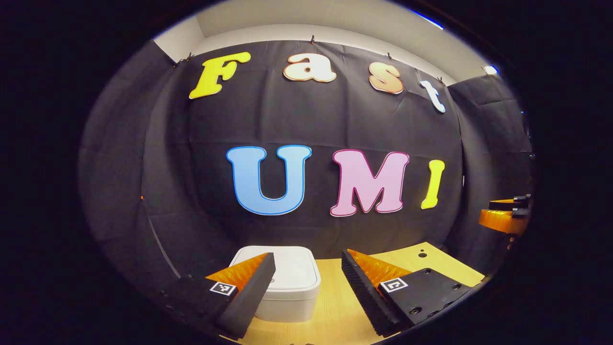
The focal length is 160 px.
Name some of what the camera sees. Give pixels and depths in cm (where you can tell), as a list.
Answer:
- white bin (288, 282): 25.1 cm
- pale wood table (335, 306)

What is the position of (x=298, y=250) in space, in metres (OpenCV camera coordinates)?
(-0.023, 0.243, 0.395)

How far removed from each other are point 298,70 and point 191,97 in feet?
1.720

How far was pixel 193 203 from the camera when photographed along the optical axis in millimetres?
579

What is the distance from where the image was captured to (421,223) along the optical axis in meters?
0.664

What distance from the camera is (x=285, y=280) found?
260mm

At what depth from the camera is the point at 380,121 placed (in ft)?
1.888

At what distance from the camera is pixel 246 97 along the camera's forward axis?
52.5cm

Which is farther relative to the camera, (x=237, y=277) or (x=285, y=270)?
(x=285, y=270)

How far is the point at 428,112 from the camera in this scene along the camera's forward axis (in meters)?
0.575

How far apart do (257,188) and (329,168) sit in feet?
0.966

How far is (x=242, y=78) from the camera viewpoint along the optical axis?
1.669ft

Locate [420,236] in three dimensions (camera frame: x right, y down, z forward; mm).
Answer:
(711, 428, 686)

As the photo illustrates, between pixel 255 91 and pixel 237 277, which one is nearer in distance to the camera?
pixel 237 277

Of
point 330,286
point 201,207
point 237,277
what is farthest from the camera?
point 201,207

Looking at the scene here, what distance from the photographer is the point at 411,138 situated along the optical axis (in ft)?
1.937

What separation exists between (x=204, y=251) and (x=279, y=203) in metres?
0.549

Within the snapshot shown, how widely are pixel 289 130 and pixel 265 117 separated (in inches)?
4.56
